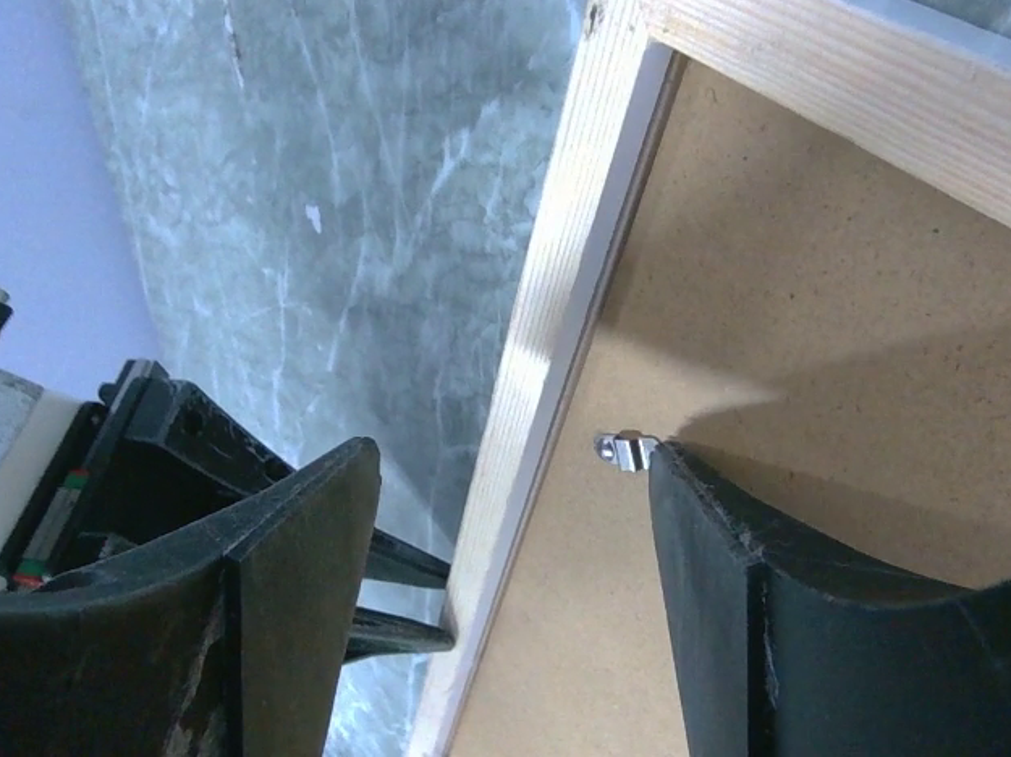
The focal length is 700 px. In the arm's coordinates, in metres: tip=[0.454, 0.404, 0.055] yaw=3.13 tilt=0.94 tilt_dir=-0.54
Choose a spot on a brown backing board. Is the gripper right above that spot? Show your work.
Brown backing board: pixel (950, 397)
Spot straight below the gripper: (610, 411)
Offset right in the image ≈ 0.068 m
Offset up in the image ≈ 0.029 m
Image right, in the arm's axes = (cos(yaw), sin(yaw)) = (cos(3.13), sin(3.13)) = (-1.000, 0.012)
Image up, in the arm's axes = (-sin(yaw), cos(yaw)) = (-0.012, -1.000)
Move = offset right × image right + offset up × image up = 0.068 × (-1.000, 0.012) + 0.029 × (-0.012, -1.000) = (-0.068, -0.028) m
New position = tip + move = (0.454, 0.404) + (-0.068, -0.028) = (0.386, 0.376) m
Length of the move = √((-0.068)² + (-0.028)²) = 0.074 m
Lined up (within 0.02 m)? 0.074 ≥ 0.02, so no
